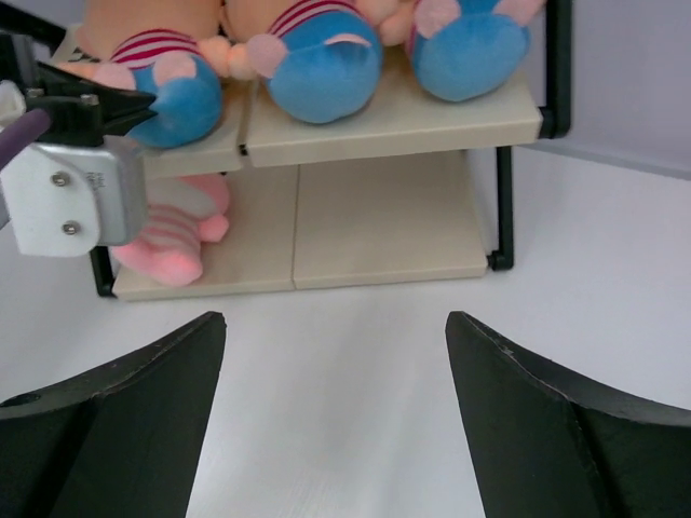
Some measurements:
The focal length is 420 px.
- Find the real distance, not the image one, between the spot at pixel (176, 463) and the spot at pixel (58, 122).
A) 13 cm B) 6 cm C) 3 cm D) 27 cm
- A
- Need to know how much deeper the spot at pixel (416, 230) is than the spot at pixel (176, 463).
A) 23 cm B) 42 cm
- B
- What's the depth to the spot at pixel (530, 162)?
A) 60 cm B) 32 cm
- A
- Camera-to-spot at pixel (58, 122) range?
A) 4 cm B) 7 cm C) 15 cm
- C
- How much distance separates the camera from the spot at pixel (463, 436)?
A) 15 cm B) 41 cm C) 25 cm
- B
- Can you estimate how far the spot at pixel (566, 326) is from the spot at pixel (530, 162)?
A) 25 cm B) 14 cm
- A
